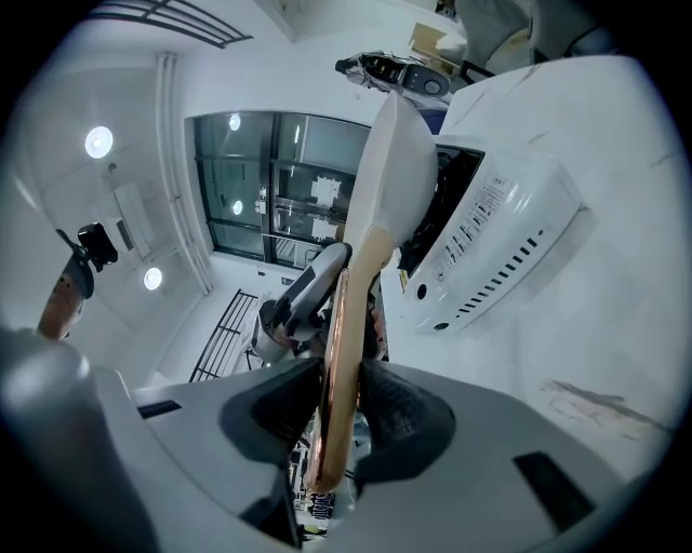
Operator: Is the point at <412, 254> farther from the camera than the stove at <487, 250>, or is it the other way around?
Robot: The point at <412, 254>
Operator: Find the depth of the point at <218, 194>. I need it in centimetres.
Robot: 306 centimetres
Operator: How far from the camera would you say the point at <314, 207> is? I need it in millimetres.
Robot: 3184 millimetres
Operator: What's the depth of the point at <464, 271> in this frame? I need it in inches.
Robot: 6 inches
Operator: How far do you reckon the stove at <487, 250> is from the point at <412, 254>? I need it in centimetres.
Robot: 14 centimetres
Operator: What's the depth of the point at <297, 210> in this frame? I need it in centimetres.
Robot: 324 centimetres
